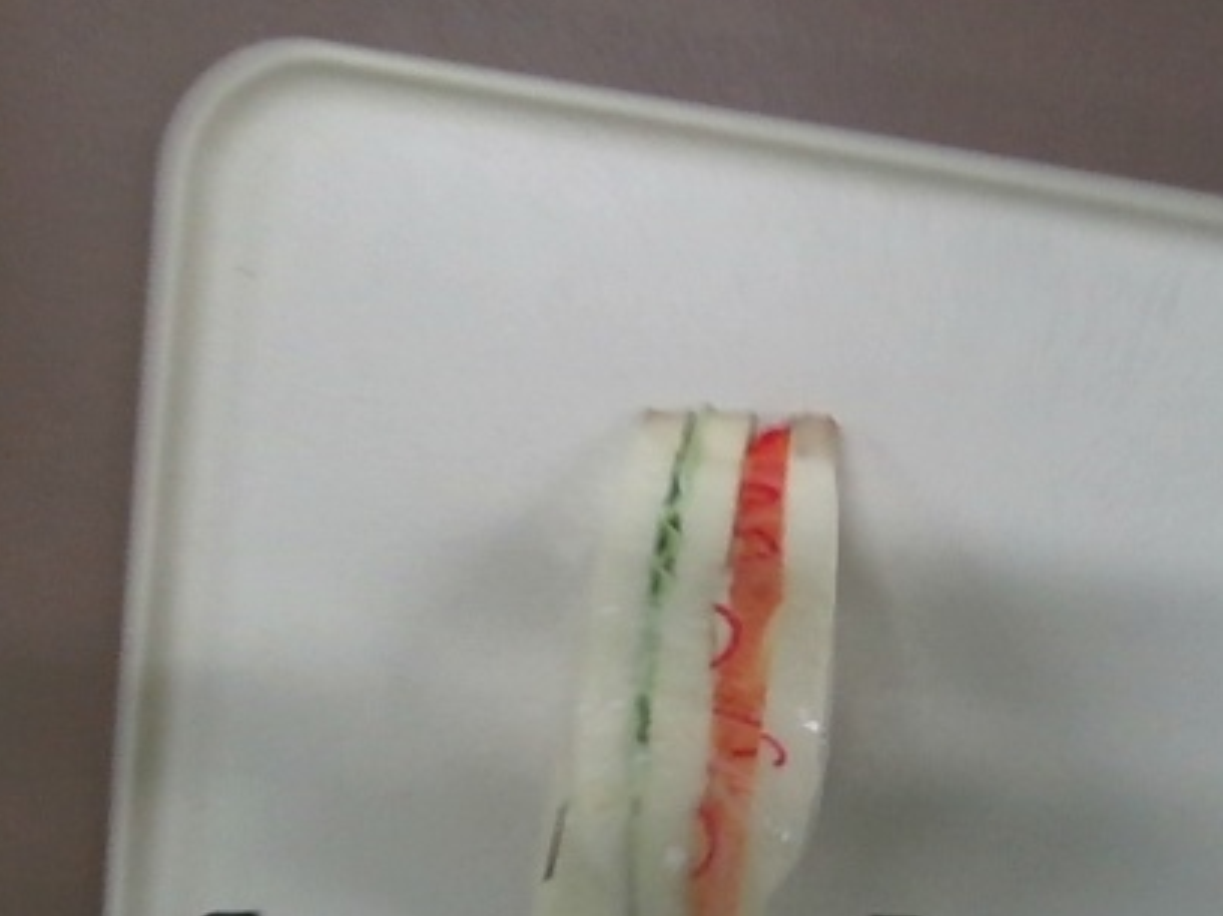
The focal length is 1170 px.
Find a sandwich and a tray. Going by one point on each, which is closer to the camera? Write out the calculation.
Sandwich: at (692, 749), depth ≈ 22.1 cm
Tray: at (1137, 527), depth ≈ 27.8 cm
Compare the depths: 22.1 < 27.8
Closer to the camera: sandwich
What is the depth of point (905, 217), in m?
0.267
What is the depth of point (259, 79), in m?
0.268
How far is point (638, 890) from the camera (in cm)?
21.7
